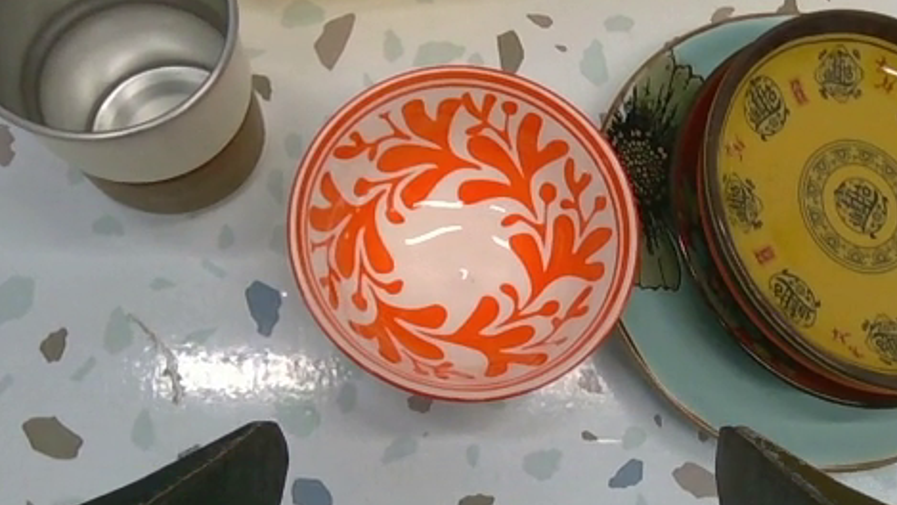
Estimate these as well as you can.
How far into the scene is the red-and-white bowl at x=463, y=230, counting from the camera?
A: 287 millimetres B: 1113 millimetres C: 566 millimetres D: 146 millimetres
A
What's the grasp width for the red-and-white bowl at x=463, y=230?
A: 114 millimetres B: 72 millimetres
A
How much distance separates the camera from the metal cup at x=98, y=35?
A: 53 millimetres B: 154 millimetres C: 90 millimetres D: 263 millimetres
D
